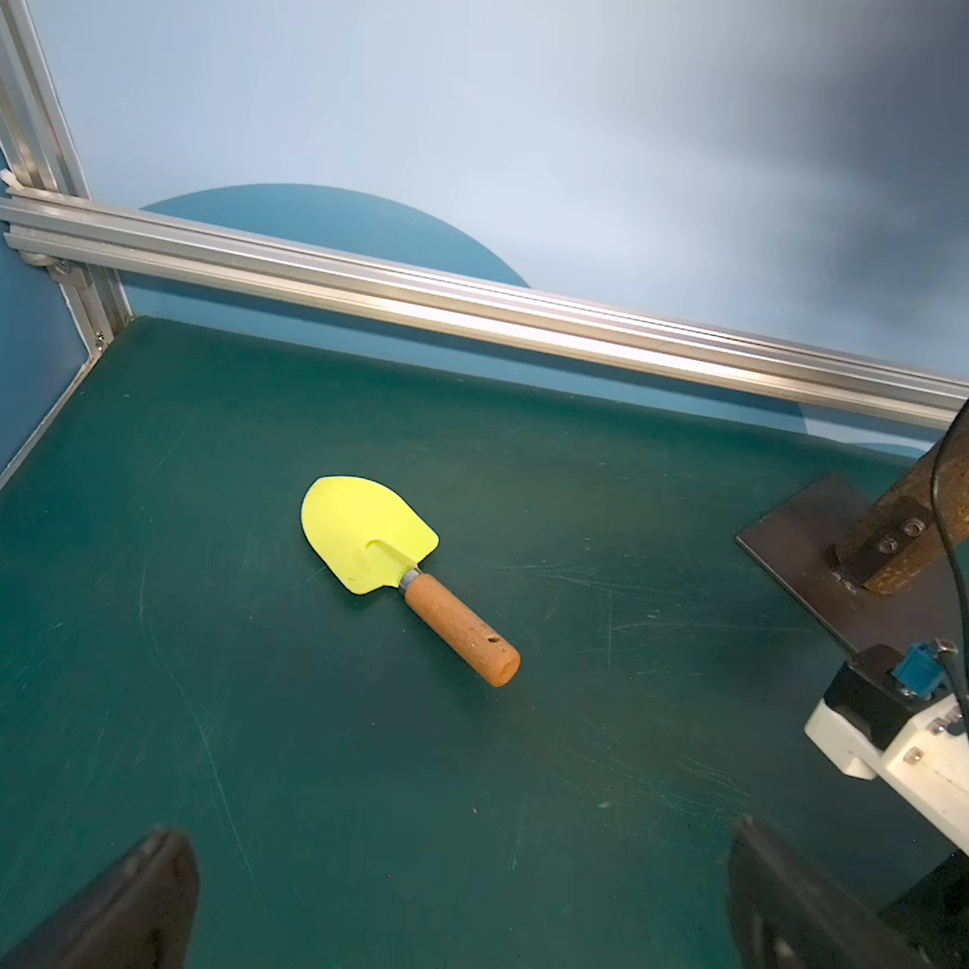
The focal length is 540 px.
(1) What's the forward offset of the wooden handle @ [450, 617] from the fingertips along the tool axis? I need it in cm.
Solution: around 19.2 centimetres
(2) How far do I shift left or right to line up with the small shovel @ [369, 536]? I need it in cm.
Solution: left: 6.0 centimetres
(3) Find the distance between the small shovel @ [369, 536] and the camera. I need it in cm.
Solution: around 35.9 centimetres
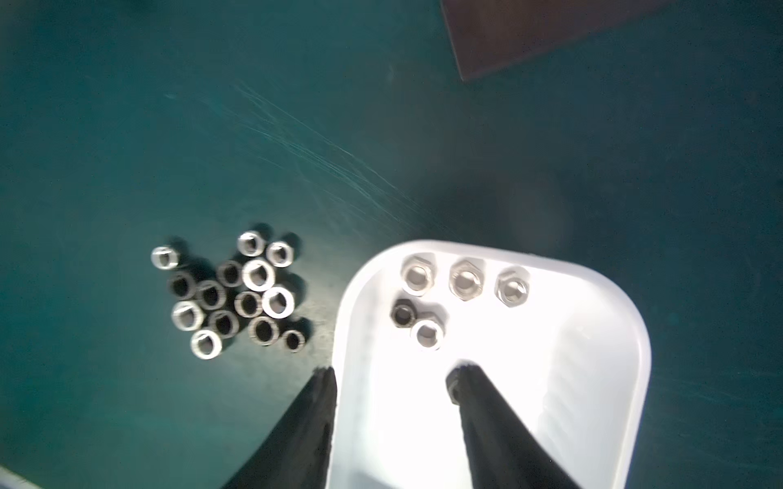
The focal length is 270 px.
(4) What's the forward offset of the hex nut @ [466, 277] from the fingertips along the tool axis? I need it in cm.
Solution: around 10.2 centimetres
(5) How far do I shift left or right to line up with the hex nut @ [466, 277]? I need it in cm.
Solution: right: 5.3 centimetres
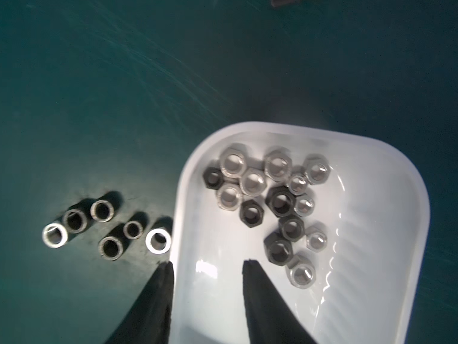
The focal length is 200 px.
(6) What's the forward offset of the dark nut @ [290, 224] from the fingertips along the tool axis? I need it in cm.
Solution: around 8.9 centimetres
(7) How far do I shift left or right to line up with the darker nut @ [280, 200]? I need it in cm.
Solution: right: 7.2 centimetres
